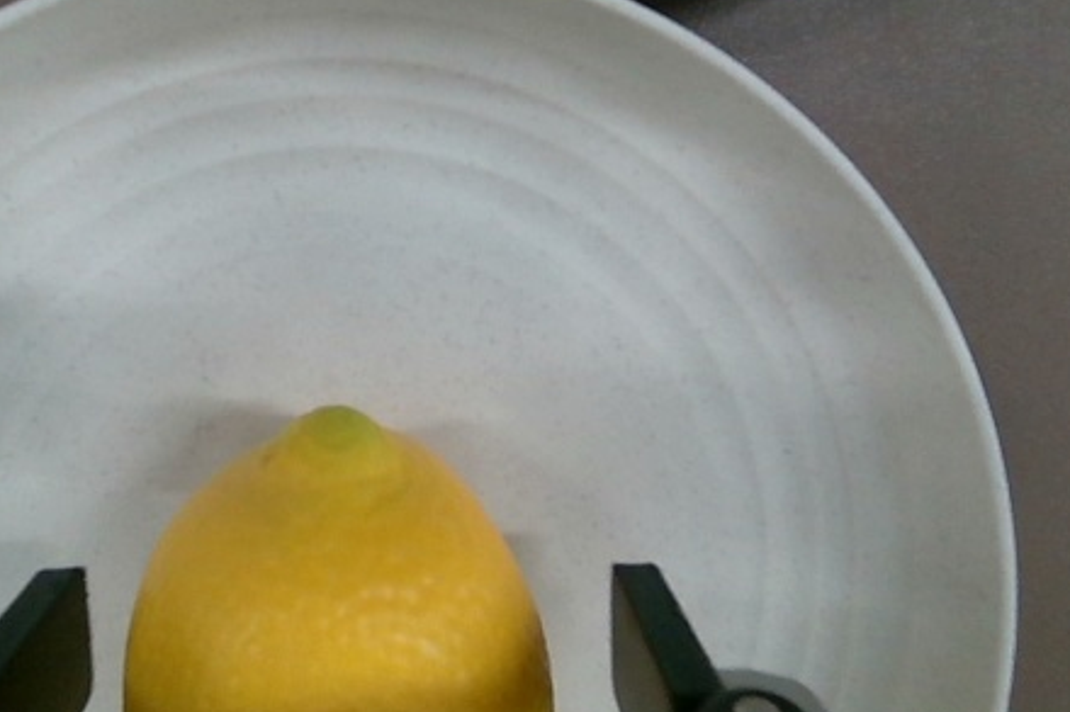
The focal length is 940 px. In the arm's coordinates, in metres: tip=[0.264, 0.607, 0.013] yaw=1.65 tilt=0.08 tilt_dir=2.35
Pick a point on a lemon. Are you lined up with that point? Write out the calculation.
Lemon: at (339, 640)
Going straight down, the gripper lands at: (350, 586)
Offset right in the image ≈ -0.001 m
Offset up in the image ≈ 0.013 m, after correcting for the viewing angle (in raw pixels, the point is below the landing spot)
Image right, in the arm's axes = (cos(yaw), sin(yaw)) = (cos(1.65), sin(1.65)) = (-0.079, 0.997)
Image up, in the arm's axes = (-sin(yaw), cos(yaw)) = (-0.997, -0.079)
Move = offset right × image right + offset up × image up = -0.001 × (-0.079, 0.997) + 0.013 × (-0.997, -0.079) = (-0.013, -0.002) m
New position = tip + move = (0.264, 0.607) + (-0.013, -0.002) = (0.251, 0.605) m
Distance to move = √((-0.013)² + (-0.002)²) = 0.013 m
Lined up (within 0.02 m)? 0.013 < 0.02, so yes
